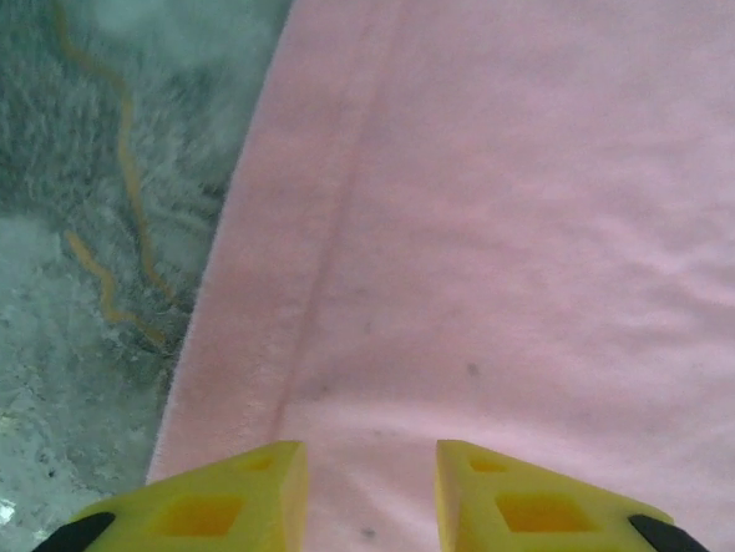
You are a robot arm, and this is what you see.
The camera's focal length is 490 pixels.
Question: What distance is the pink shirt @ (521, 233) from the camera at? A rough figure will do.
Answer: 13 centimetres.

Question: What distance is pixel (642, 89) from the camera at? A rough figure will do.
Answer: 14 centimetres.

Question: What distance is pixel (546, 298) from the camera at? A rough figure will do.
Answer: 14 centimetres.

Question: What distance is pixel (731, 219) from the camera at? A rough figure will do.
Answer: 16 centimetres.

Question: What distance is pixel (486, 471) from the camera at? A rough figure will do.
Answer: 8 centimetres.

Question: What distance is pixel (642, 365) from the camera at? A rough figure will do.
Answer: 15 centimetres.

